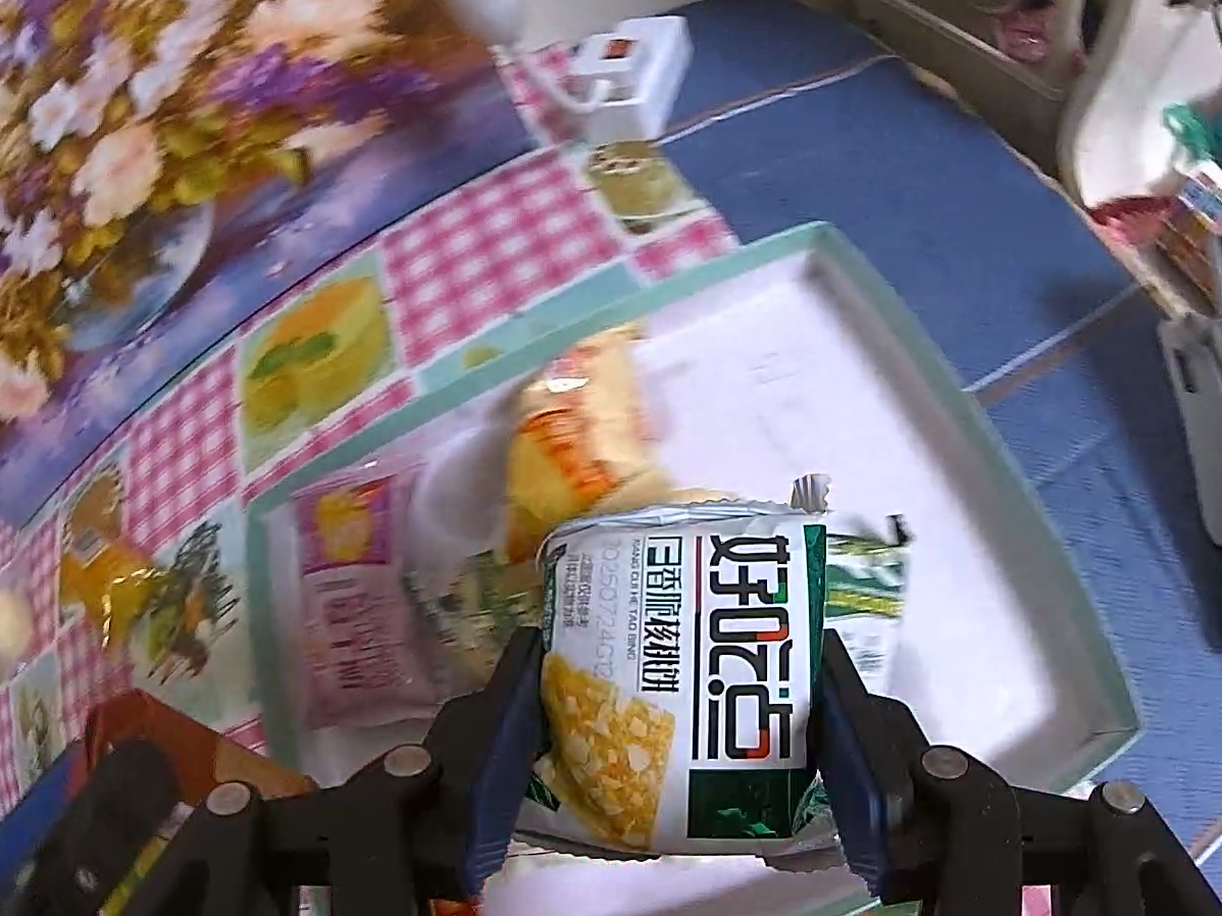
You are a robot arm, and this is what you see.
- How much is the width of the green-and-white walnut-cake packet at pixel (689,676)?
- Around 4.7 cm.
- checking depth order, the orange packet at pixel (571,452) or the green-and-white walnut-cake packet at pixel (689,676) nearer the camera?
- The green-and-white walnut-cake packet.
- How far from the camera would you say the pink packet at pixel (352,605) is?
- Around 20.2 cm.
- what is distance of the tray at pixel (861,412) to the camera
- Around 23.6 cm.
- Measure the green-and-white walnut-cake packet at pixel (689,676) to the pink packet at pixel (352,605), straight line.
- Around 15.4 cm.
